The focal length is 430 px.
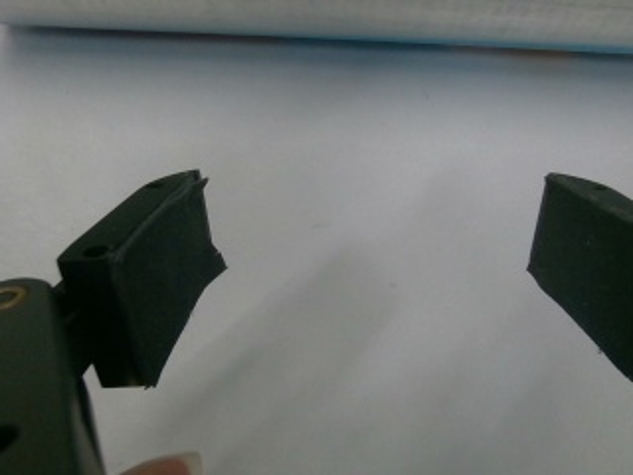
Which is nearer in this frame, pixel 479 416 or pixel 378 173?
pixel 479 416

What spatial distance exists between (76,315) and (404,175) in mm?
114

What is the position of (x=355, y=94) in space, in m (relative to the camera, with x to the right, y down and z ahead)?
(0.015, -0.056, 0.168)

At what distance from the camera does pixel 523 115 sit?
0.533ft

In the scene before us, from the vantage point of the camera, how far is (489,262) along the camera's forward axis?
5.56 inches

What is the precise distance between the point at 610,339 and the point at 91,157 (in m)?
0.167

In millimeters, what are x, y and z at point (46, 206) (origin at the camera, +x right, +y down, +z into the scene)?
(-92, -11, 154)

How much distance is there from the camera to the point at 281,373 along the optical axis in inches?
5.15

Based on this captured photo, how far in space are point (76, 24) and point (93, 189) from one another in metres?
0.072

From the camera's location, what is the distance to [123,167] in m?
0.159

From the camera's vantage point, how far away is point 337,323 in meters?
0.136

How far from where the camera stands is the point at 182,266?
92 millimetres

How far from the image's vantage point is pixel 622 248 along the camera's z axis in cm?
7.4

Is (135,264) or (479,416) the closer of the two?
(135,264)

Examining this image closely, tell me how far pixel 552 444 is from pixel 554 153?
102 mm

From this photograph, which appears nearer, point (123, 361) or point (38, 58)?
point (123, 361)

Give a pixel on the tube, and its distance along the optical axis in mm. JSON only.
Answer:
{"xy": [345, 24], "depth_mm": 163}

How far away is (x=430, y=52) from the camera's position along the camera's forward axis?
0.574 feet
